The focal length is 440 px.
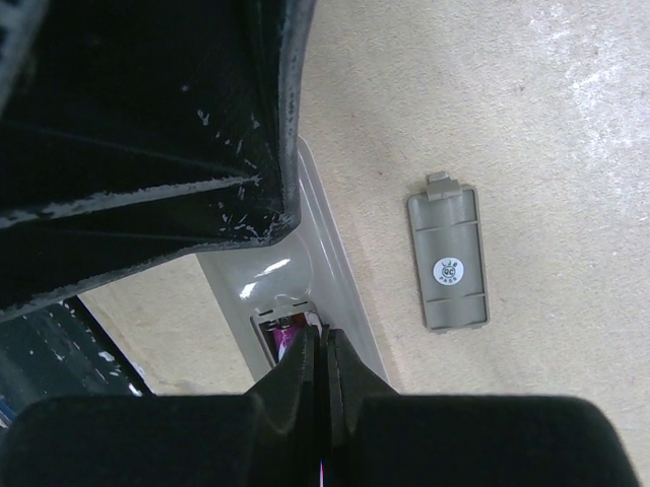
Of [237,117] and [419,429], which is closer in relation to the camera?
[419,429]

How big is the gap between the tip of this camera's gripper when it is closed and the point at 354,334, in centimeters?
2.7

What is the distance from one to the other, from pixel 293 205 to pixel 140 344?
12.5 cm

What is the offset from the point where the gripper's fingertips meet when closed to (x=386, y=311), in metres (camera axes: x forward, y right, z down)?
(0.026, 0.025, -0.001)

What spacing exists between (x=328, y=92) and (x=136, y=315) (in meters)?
0.118

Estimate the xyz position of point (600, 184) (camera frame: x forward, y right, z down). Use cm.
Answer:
(15.1, 9.5, -2.0)

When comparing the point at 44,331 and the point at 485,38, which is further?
the point at 44,331

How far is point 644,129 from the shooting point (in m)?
0.144

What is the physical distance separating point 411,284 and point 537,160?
0.203 feet

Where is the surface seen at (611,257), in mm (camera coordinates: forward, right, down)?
(159, 105, 5)

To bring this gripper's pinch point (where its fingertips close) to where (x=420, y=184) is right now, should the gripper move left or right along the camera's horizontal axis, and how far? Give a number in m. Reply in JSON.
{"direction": "right", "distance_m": 0.035}

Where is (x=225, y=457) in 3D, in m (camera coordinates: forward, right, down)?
(0.031, -0.007, 0.015)

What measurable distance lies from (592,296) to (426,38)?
0.370 ft

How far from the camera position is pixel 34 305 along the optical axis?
65 mm

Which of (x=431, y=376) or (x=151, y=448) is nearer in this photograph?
(x=151, y=448)

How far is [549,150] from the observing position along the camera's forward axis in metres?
0.148

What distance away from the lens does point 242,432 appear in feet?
0.106

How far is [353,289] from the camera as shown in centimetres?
16.7

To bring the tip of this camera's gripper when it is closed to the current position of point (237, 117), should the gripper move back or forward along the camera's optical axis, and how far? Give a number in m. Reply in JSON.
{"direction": "back", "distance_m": 0.081}

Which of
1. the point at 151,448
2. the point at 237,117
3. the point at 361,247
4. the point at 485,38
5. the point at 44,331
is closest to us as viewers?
the point at 151,448

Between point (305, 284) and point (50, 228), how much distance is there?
0.094 metres

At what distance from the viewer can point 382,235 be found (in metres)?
0.163

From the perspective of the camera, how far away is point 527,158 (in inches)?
5.88

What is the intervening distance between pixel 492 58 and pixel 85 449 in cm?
14.9

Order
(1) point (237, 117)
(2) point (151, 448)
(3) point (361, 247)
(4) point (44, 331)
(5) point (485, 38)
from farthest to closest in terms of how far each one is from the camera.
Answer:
1. (4) point (44, 331)
2. (3) point (361, 247)
3. (5) point (485, 38)
4. (1) point (237, 117)
5. (2) point (151, 448)

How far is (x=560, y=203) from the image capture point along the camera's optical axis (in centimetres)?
15.4

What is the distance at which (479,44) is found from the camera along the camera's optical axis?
13.9cm
